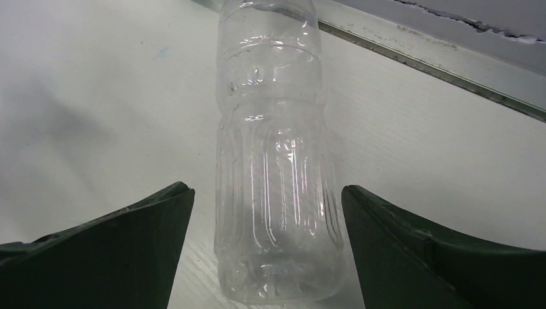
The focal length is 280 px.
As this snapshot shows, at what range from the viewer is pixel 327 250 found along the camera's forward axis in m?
0.131

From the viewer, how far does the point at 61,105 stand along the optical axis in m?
0.275

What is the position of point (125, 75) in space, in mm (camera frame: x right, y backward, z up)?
(-135, -257, 72)

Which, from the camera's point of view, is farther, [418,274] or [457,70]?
[457,70]

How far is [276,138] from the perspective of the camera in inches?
5.46

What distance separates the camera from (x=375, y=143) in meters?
0.173

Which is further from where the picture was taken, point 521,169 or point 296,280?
point 521,169

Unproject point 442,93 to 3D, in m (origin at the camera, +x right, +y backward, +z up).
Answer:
(0.105, -0.168, 0.036)

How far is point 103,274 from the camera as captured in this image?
0.237ft

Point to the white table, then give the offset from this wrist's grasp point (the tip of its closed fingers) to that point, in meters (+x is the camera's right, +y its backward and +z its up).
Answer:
(96,96), offset (-0.163, -0.113, 0.072)

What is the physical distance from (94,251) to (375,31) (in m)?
0.213

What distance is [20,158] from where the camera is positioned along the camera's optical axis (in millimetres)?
274

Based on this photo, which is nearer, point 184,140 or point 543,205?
point 543,205

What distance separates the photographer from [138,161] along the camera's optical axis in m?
0.227

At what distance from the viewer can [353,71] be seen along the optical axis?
7.45 inches

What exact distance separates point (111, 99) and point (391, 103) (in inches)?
9.38

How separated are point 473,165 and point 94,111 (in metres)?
0.301

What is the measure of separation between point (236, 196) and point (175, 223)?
1.18 inches
